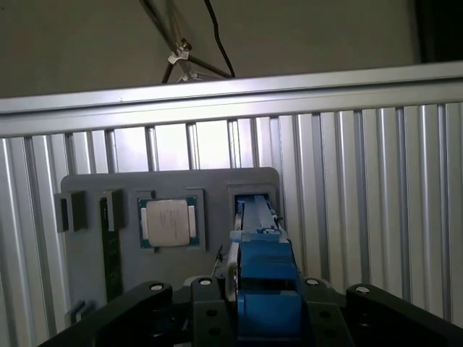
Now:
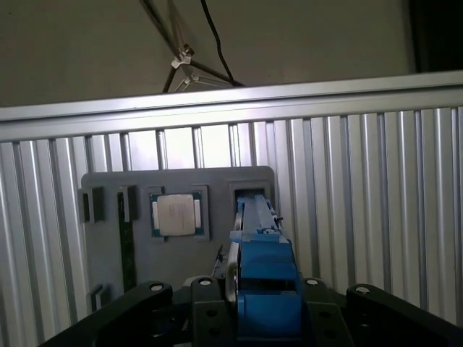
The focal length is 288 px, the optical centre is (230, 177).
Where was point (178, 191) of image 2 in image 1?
[170, 196]
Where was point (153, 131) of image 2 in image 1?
[142, 128]
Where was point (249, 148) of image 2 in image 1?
[250, 147]
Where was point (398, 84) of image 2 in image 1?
[420, 73]
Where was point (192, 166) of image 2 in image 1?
[187, 167]
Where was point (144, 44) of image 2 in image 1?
[140, 41]
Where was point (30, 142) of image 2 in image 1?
[3, 140]
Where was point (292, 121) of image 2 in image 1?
[299, 116]
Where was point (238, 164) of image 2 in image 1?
[238, 165]
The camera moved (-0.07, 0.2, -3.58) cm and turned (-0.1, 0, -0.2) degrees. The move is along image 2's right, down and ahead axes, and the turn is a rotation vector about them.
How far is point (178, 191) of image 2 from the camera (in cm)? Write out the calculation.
In image 1: (170, 196)
Lens distortion: small
Without the rotation = (170, 196) rotated by (0.1, 0, 0.2) degrees = (170, 195)
Disparity in x = 170 − 178 = -8 px, too small to triangulate
Estimated depth ≈ 29.9 cm
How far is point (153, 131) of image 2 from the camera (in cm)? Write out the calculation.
In image 1: (142, 128)
Lens distortion: small
Without the rotation = (142, 128) rotated by (0.1, 0, 0.2) degrees = (142, 127)
Disparity in x = 142 − 153 = -11 px
Pixels from centre = 142 − 230 = -88 px
Depth = (focal length × move right − pixels from centre × move ahead) ÷ disparity = (288 × (-0.07) − (-88) × (-3.58)) ÷ (-11) = (-20.16 − 315.04) ÷ (-11) = -335.2 ÷ (-11) = 30.5 cm
